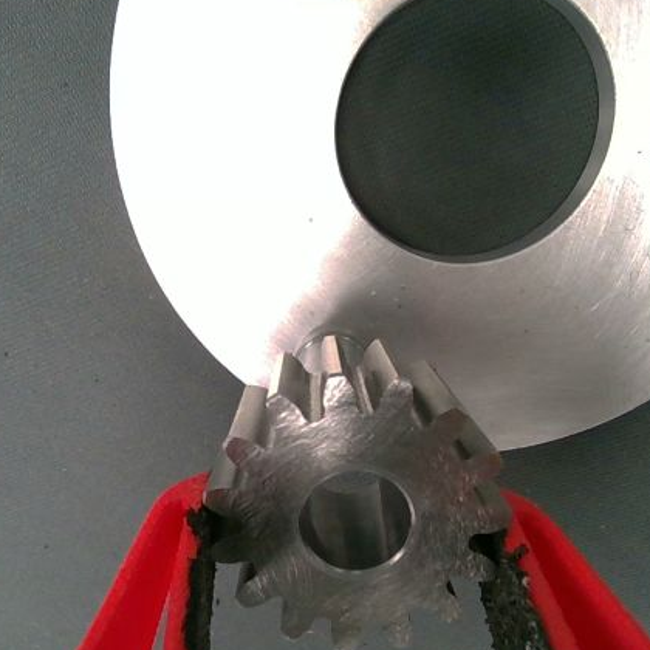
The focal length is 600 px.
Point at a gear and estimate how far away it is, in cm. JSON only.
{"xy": [364, 449], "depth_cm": 7.7}
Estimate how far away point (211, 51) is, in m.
0.107
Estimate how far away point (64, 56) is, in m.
0.116
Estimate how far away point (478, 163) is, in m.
0.118
